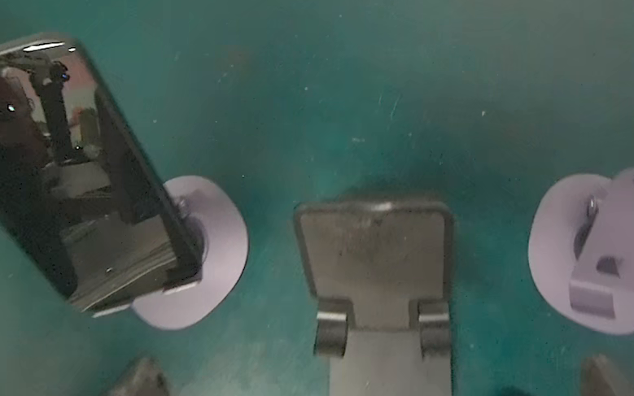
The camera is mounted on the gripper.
The range from the camera to the point at (565, 2) is 356 mm.
Along the camera's viewing axis, the point at (440, 290) is 267 mm out.
The point at (122, 0) is at a depth of 414 mm.
